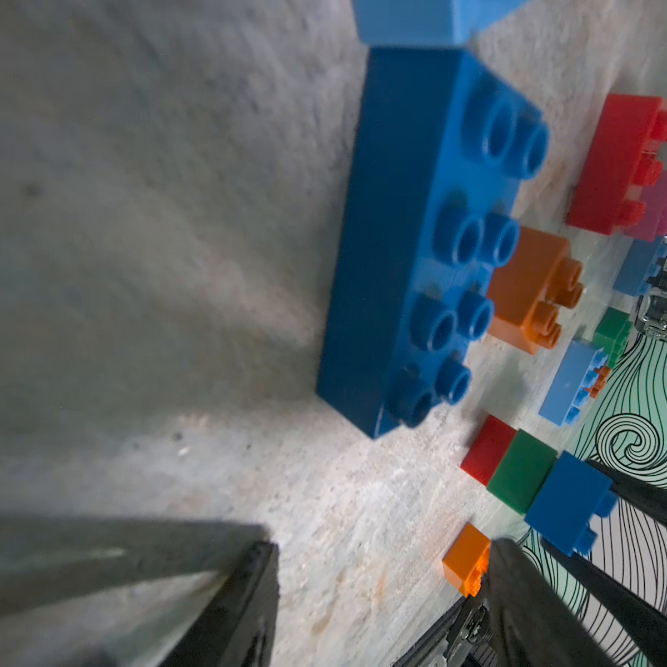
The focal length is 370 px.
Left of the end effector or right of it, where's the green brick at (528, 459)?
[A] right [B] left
A
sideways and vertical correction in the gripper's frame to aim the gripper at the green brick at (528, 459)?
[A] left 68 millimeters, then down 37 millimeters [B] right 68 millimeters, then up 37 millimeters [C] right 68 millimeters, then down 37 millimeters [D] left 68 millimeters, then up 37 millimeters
C
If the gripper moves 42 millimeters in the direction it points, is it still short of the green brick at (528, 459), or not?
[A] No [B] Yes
B
